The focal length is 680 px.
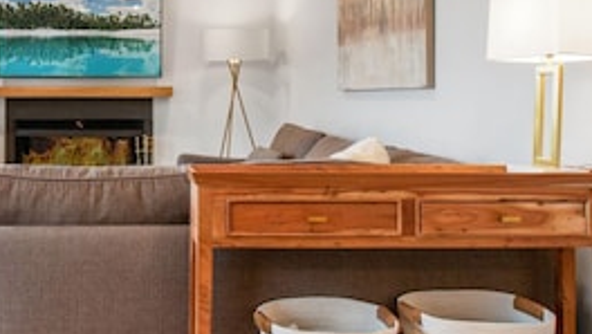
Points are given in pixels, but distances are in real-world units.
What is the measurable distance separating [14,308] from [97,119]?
417 cm

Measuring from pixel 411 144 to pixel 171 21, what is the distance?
3.19 meters

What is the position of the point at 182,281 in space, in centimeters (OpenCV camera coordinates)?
(-34, 33, 198)

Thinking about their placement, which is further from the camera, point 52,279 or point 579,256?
point 579,256

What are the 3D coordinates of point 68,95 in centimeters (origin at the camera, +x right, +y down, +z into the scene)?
(-196, -62, 560)

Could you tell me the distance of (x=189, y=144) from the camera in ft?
20.1

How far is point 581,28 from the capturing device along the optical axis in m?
1.93

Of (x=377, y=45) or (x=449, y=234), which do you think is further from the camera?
(x=377, y=45)

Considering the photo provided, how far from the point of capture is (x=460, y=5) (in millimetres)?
3017

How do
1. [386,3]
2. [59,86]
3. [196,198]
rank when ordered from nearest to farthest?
[196,198]
[386,3]
[59,86]

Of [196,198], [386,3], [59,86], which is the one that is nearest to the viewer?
[196,198]

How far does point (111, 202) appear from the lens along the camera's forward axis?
1.95 m

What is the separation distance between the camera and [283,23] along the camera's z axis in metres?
5.92

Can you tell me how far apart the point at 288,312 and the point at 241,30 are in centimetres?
407

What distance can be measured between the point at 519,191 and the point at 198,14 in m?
4.57

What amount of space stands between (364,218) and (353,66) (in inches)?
92.6

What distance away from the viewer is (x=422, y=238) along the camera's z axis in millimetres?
1916

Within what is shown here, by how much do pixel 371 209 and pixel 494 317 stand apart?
58 centimetres

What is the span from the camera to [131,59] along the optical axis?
5875 mm

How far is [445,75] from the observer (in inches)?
124

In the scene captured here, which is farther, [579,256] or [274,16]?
[274,16]

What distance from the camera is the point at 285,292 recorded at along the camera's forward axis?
2056 mm

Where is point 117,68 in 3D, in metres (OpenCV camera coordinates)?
(-1.59, -0.88, 5.86)
